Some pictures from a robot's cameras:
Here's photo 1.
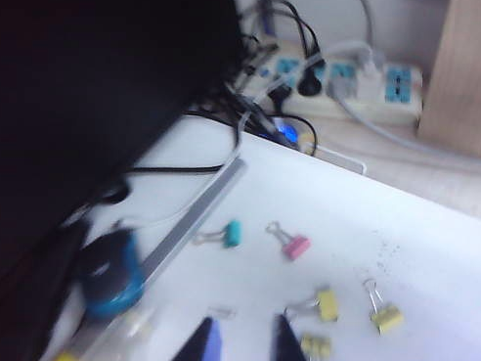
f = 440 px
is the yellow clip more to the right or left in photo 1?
right
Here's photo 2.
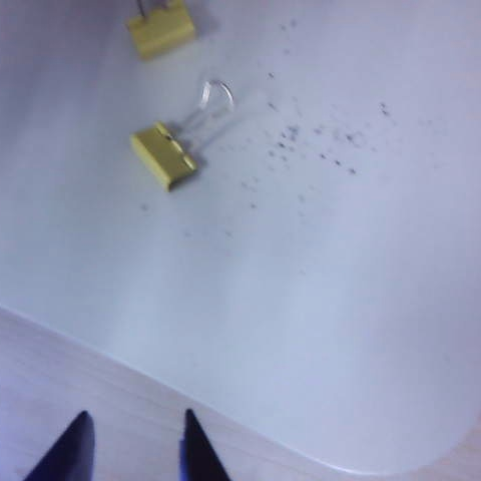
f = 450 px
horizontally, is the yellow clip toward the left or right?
left
